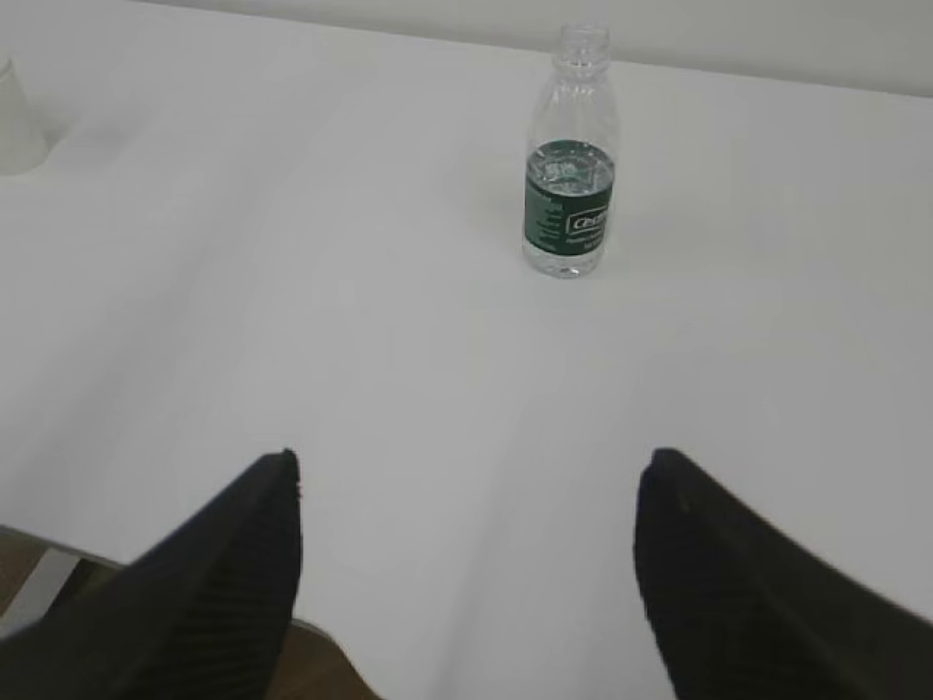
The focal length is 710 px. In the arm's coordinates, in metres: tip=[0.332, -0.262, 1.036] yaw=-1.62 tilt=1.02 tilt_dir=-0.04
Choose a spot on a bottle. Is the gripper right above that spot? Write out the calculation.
Bottle: pixel (569, 155)
Spot straight below the gripper: (468, 694)
Error right in the picture ≈ 0.068 m
Error up in the picture ≈ 0.288 m
Picture right, in the arm's axes = (cos(yaw), sin(yaw)) = (cos(-1.62), sin(-1.62)) = (-0.049, -0.999)
Picture up, in the arm's axes = (-sin(yaw), cos(yaw)) = (0.999, -0.049)
Move = error right * picture right + error up * picture up = 0.068 * (-0.049, -0.999) + 0.288 * (0.999, -0.049) = (0.284, -0.082) m
Target = tip + move = (0.332, -0.262) + (0.284, -0.082) = (0.616, -0.344) m
Distance to move = sqrt(0.284^2 + (-0.082)^2) = 0.296 m
Lined up (within 0.02 m)? 0.296 >= 0.02, so no
